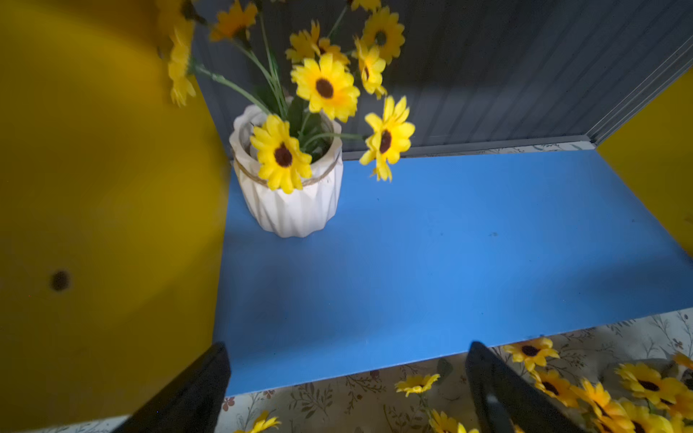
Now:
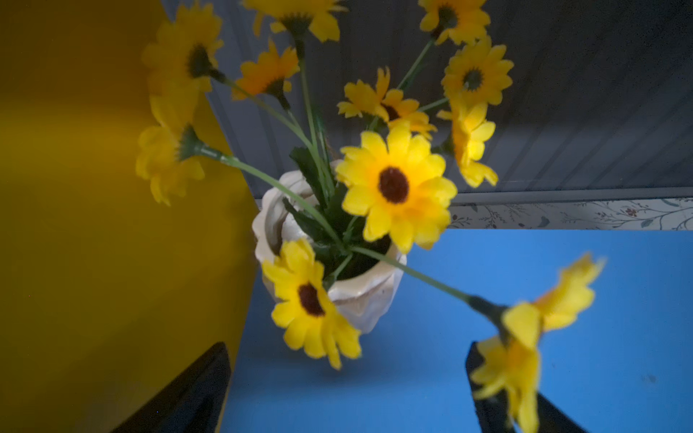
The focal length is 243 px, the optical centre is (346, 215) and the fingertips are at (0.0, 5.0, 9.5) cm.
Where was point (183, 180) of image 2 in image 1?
[185, 94]
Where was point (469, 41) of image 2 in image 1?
[372, 8]
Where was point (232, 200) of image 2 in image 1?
[207, 133]
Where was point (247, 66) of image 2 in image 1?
[221, 14]
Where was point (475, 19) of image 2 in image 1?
out of view
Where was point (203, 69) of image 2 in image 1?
[191, 14]
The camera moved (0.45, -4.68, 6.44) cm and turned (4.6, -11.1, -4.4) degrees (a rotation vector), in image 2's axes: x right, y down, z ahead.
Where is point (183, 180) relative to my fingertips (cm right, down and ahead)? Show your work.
Same point in image 1: (185, 94)
Lens distortion: small
Corrected for the turn = (185, 94) rotated by (-4.6, 11.1, 4.4) degrees = (257, 119)
Parallax in x = 257 - 183 = 74 px
Pixels from centre = 257 - 346 = -89 px
Depth = (focal length · move right - pixels from centre · move ahead) / parallax = (243 · 0.45 - (-89) · 6.44) / 74 = (109.35 - (-573.16)) / 74 = 682.51 / 74 = 9.2 cm
Right of the camera = (x - centre x) · depth / focal length = (183 - 346) · 9.2 / 243 = -6.2 cm
Down from the camera = (y - centre y) · depth / focal length = (180 - 215) · 9.2 / 243 = -1.3 cm
Offset = (right, down, depth) - fingertips = (-6.2, -1.3, 9.2) - (0.0, 5.0, 9.5) = (-6.2, -6.3, -0.3) cm
Between the fingers? no
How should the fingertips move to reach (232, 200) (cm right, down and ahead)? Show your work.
Same point in image 1: (207, 133)
Lens distortion: small, but non-square pixels can throw off triangulation
Depth ≈ 16.1 cm
Right of the camera = (x - centre x) · depth / focal length = (232 - 346) · 16.1 / 243 = -7.6 cm
Down from the camera = (y - centre y) · depth / focal length = (200 - 215) · 16.1 / 243 = -1.0 cm
Offset = (right, down, depth) - fingertips = (-7.6, -1.0, 16.1) - (0.0, 5.0, 9.5) = (-7.6, -6.0, 6.6) cm
Between the fingers? no
